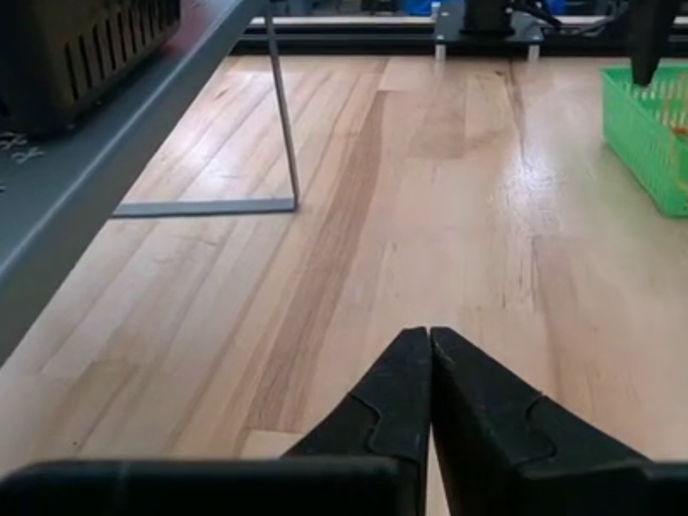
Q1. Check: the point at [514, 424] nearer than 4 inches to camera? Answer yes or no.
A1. Yes

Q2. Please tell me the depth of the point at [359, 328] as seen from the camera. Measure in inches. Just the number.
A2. 11.8

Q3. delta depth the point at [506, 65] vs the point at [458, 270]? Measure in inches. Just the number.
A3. 11.1

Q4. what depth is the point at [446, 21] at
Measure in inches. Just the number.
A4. 26.1

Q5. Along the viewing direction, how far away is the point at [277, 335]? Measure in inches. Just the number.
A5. 11.9

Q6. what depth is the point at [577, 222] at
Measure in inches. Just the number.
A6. 14.2

